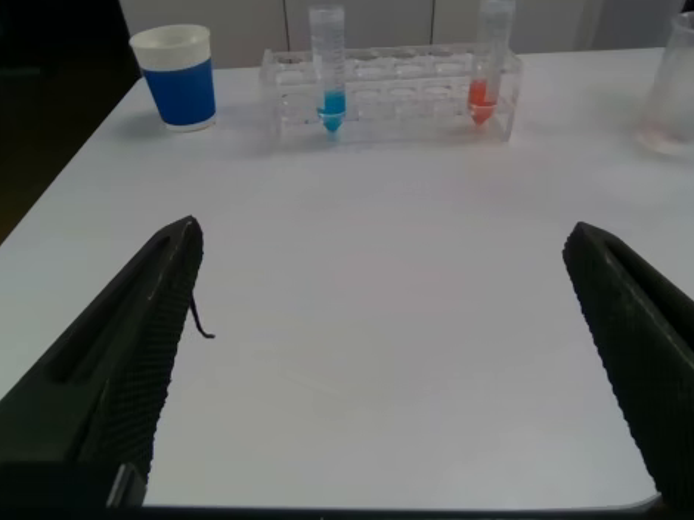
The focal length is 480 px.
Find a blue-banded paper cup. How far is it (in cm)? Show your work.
Pixel: (172, 48)
Endpoints: (168, 25), (177, 130)
Size in pixels = sqrt((177 - 168)**2 + (130 - 25)**2) = 105 px
Physical size ~ 10.4 cm
Depth = focal length * physical size / size in pixels = 480 * 10.4 / 105 = 47.5 cm
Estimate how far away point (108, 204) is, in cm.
40.8
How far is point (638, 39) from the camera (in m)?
1.203
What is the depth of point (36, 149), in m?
2.165
